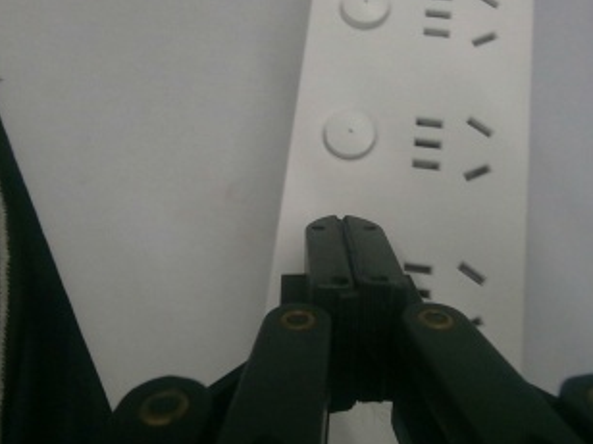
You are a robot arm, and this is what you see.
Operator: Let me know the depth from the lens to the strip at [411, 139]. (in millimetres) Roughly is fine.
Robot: 120 mm
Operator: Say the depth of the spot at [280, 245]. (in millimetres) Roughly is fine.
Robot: 97 mm
